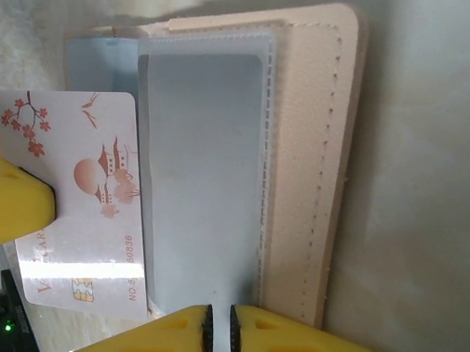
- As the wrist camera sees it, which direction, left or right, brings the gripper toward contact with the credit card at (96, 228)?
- Left.
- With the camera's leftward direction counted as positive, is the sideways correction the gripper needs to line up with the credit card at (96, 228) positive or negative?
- Positive.
